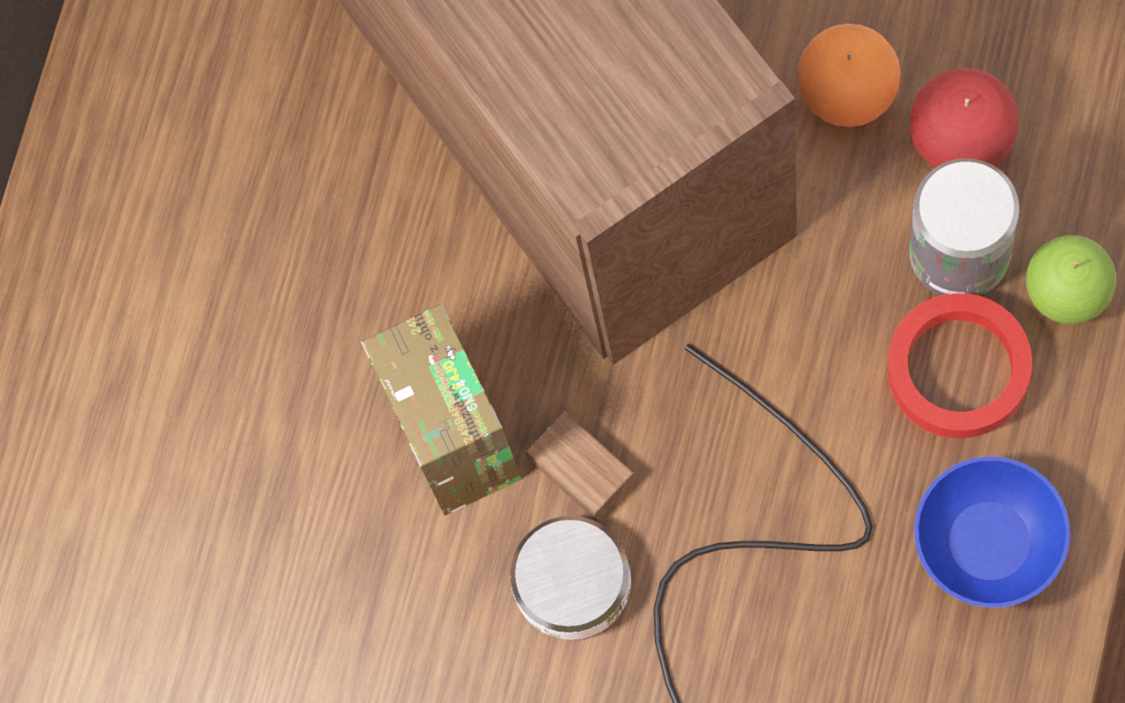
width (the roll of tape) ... 0.10 meters
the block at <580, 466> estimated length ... 0.07 meters
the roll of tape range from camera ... 2.35 meters
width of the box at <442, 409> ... 0.06 meters
